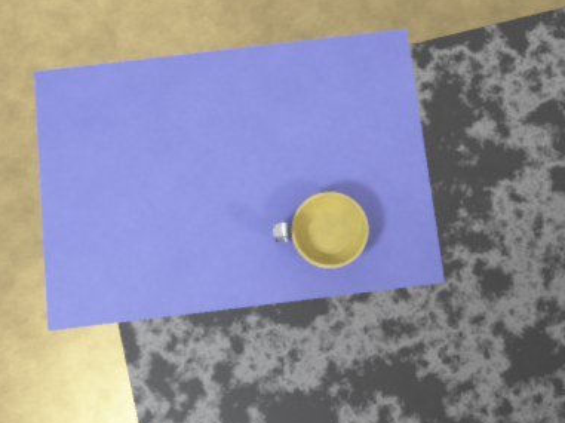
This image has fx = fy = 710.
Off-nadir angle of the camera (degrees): 11
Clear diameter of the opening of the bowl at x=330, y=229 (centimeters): 9.2
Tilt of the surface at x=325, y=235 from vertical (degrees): 90
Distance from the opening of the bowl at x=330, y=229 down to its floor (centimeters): 2.5
